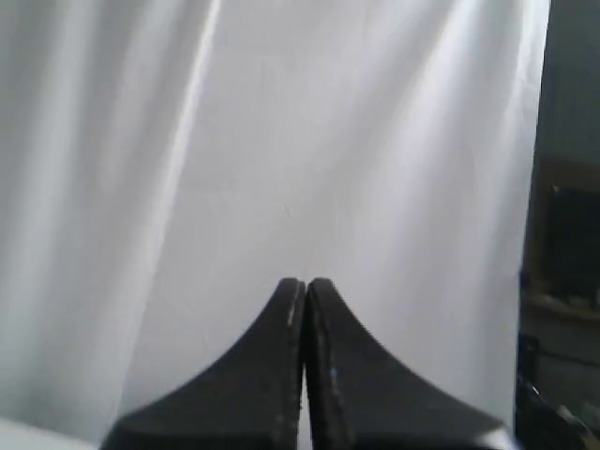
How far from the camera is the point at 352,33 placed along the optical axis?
29.92 inches

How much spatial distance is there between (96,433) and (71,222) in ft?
1.142

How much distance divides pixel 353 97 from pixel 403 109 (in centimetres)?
8.5

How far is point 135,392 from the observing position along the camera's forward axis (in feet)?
2.534

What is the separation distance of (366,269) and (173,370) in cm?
36.1

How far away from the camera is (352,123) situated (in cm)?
76.2

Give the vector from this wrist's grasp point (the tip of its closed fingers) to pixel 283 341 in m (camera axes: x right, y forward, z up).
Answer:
(-0.004, -0.037, 0.009)

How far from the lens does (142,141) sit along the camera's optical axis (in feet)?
2.486

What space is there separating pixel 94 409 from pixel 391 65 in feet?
2.459

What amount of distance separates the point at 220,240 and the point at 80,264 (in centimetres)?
23.4

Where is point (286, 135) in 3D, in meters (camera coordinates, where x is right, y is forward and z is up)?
(-0.021, 0.762, 0.118)

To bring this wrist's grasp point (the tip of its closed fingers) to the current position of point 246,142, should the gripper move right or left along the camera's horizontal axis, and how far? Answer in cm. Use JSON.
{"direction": "left", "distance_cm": 8.9}

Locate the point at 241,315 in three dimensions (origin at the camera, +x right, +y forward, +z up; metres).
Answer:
(-0.095, 0.766, -0.180)

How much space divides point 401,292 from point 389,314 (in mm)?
40

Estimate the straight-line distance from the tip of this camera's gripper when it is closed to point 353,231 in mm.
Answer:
644

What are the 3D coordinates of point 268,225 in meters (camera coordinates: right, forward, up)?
(-0.050, 0.763, -0.031)

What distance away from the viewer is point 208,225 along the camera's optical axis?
765mm

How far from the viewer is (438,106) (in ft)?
2.553

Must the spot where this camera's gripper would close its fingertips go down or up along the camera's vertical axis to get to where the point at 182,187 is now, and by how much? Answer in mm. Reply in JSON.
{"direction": "up", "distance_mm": 65}

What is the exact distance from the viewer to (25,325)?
75.0 centimetres

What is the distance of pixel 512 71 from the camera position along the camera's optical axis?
794mm

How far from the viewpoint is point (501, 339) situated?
2.425 ft
